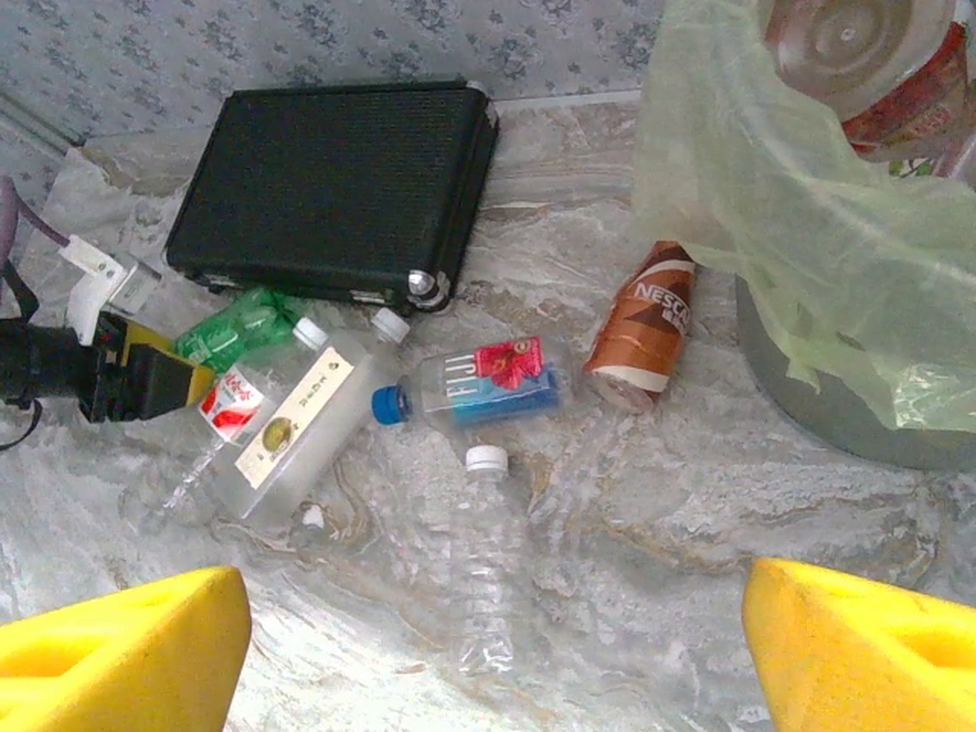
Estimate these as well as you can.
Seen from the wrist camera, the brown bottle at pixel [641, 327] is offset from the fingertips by 10 cm to the right.
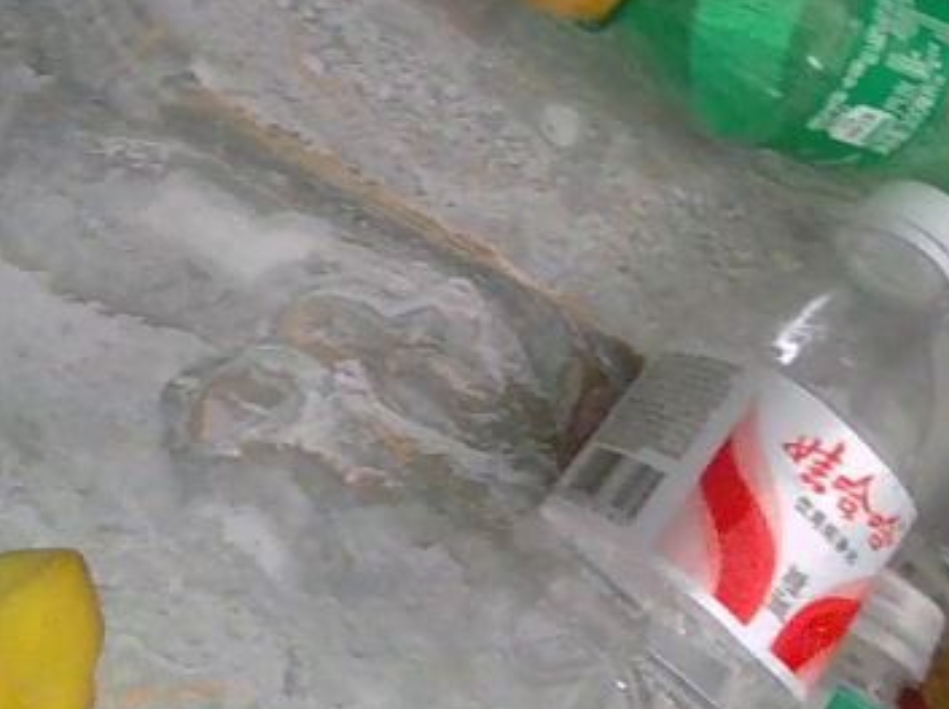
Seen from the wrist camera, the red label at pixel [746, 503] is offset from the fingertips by 3 cm to the right.
